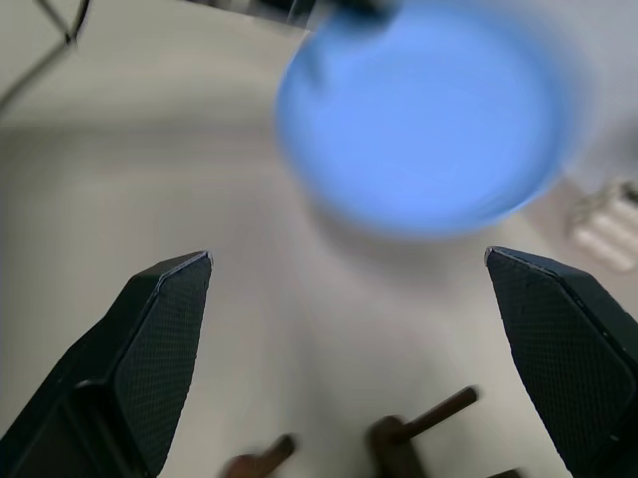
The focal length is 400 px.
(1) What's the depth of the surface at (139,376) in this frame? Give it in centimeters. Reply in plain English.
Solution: The surface at (139,376) has a depth from the camera of 6 cm.
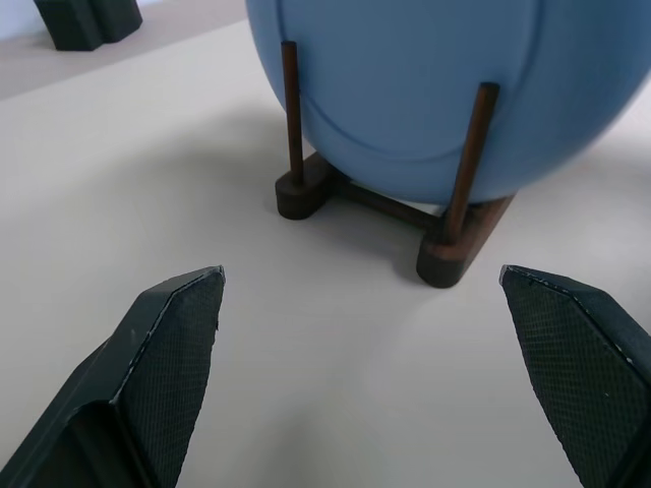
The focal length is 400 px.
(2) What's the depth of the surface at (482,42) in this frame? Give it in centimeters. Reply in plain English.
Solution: The surface at (482,42) has a depth from the camera of 14 cm.
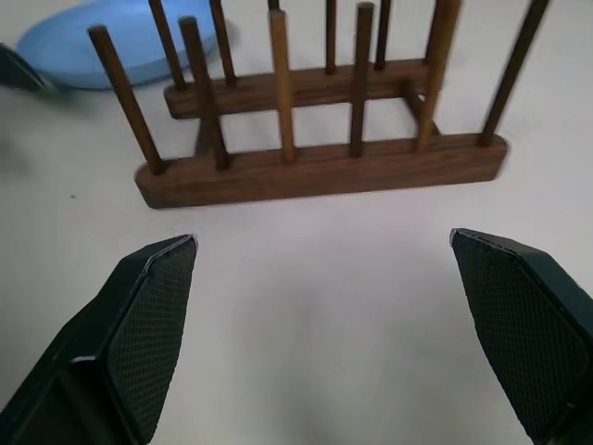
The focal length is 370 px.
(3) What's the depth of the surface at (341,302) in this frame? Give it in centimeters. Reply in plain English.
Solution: The surface at (341,302) has a depth from the camera of 16 cm.
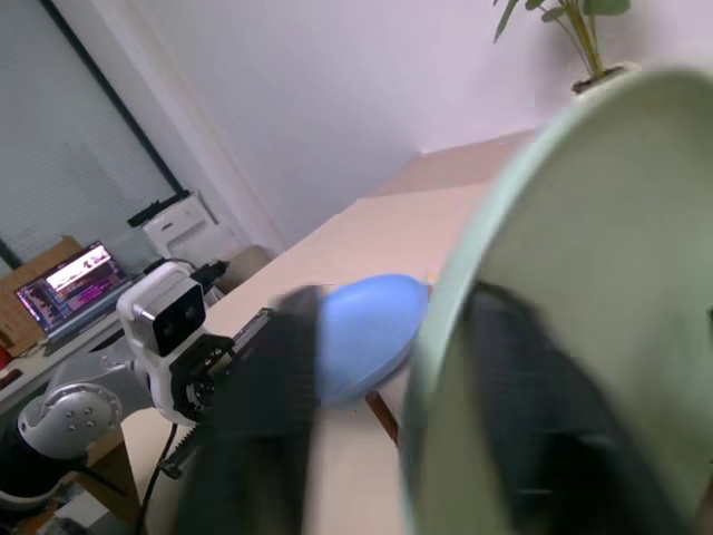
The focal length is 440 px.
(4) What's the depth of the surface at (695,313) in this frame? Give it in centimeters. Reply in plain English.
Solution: The surface at (695,313) has a depth from the camera of 15 cm.
